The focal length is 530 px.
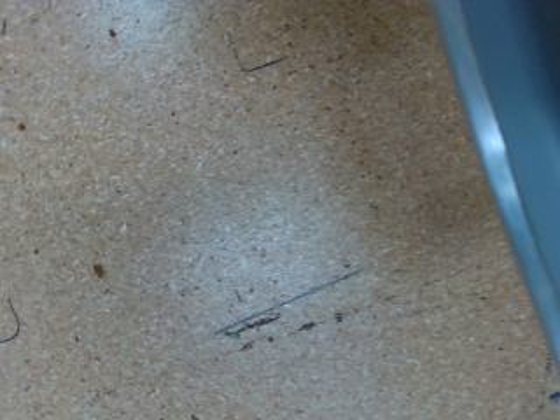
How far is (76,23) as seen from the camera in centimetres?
19.1

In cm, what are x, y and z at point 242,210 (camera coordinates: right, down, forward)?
(-1.7, 0.1, 20.0)

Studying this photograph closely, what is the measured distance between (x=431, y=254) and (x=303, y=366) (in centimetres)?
6.5

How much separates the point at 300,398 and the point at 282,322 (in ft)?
0.100

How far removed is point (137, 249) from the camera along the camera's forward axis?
19.9 cm

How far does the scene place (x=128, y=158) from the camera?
196 millimetres

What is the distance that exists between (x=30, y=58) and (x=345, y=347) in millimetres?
156

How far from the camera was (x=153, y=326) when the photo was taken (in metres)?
0.202

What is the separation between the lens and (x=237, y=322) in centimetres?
20.3

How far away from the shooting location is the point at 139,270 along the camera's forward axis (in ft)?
0.654

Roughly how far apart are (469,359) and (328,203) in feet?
0.272

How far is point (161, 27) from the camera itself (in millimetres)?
192

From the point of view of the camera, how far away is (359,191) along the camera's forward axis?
20.2 centimetres

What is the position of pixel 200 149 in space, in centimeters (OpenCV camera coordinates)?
(-3.2, -2.1, 19.7)

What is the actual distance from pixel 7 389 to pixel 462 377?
17.3 cm

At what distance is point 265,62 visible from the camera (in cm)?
19.6

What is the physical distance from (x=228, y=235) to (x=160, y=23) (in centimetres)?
8.0

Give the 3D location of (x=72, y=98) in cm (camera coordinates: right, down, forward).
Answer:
(-7.7, -3.9, 19.3)
